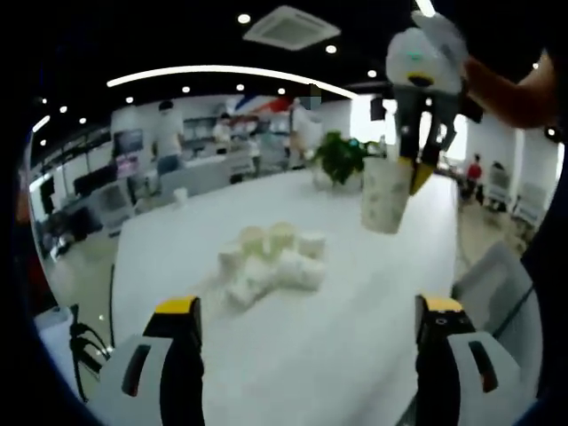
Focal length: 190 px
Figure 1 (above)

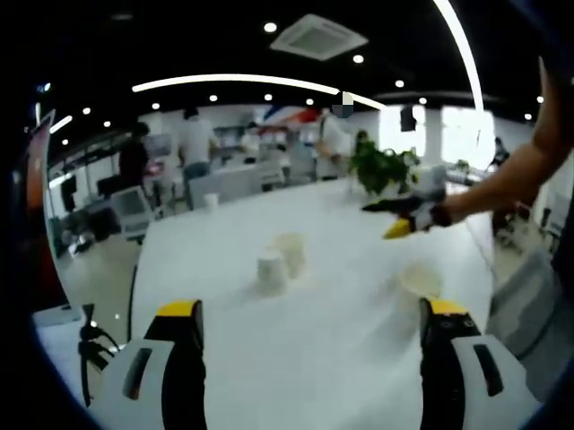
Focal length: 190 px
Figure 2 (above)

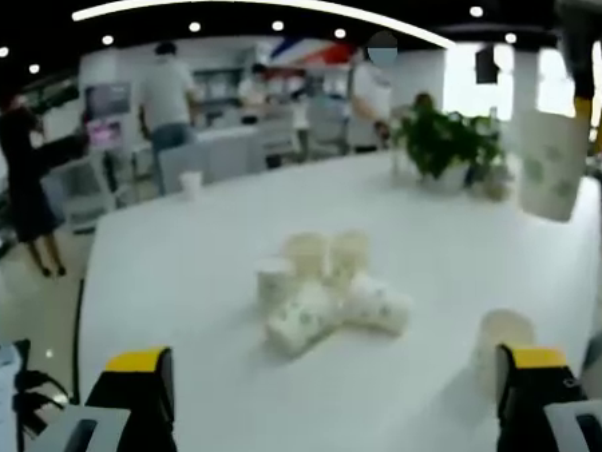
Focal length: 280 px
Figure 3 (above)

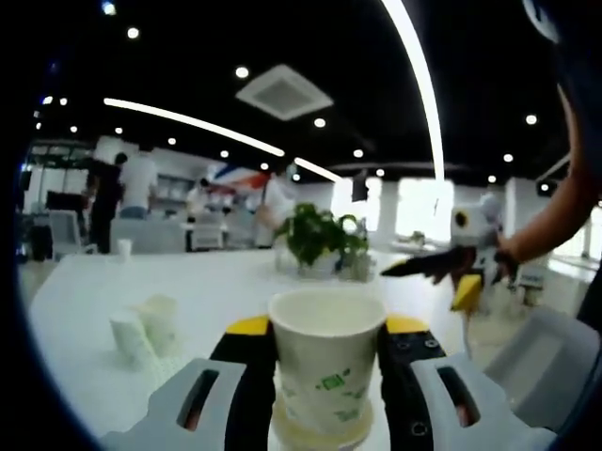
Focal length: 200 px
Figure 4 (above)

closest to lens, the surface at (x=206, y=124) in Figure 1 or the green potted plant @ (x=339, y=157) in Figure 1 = The green potted plant @ (x=339, y=157) in Figure 1
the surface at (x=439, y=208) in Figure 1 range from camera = 0.778m
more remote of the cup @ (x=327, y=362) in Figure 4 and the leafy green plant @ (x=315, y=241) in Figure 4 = The leafy green plant
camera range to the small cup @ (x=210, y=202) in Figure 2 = 0.839m
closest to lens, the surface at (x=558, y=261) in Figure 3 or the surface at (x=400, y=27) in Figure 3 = The surface at (x=558, y=261) in Figure 3
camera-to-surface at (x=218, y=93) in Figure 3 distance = 4.523m
